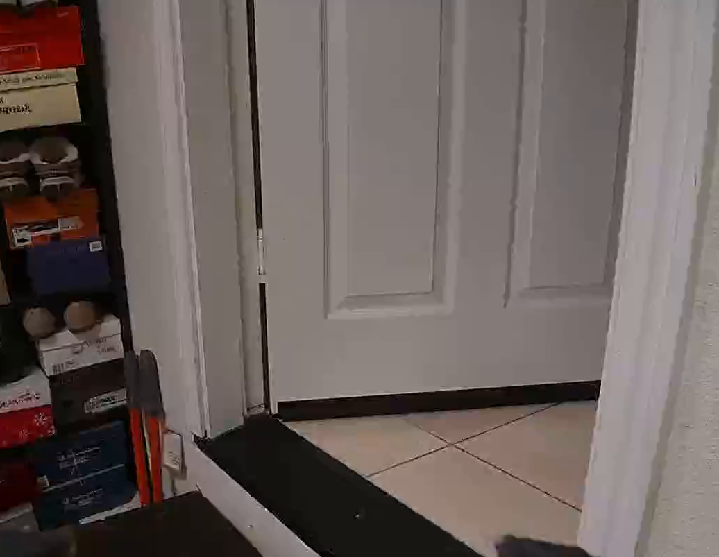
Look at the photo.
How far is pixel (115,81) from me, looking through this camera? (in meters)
1.323m.
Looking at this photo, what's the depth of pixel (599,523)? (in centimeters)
55.6cm.
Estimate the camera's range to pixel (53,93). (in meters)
1.287m.
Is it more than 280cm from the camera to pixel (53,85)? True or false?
False.
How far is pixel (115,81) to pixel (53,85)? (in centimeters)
12.2cm.
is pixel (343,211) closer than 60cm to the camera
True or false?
False.
